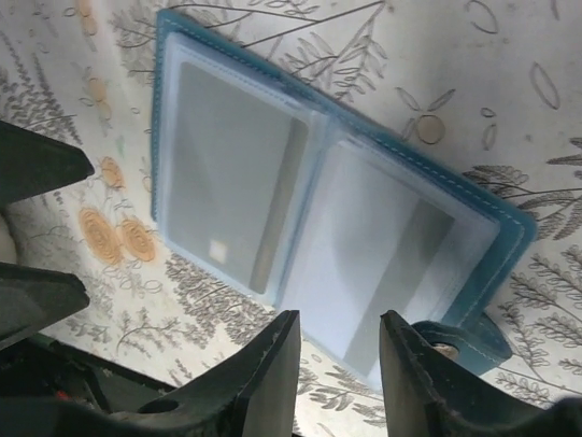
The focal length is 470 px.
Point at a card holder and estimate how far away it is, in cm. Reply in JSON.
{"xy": [325, 220], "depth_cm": 16.7}
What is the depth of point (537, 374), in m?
0.162
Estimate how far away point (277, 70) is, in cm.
16.3
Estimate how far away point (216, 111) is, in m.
0.170
